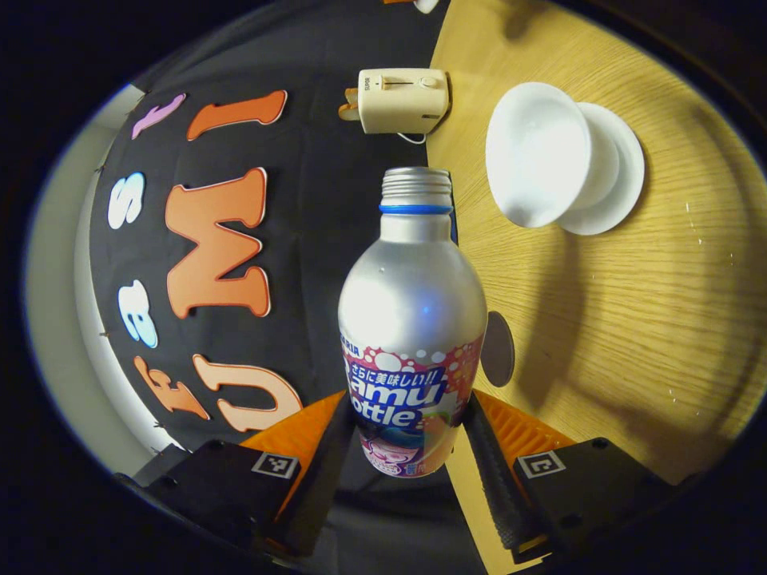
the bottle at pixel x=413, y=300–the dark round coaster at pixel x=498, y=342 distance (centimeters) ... 21.5
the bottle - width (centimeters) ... 5.5
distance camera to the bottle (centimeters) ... 8.1
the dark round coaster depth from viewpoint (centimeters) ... 26.1
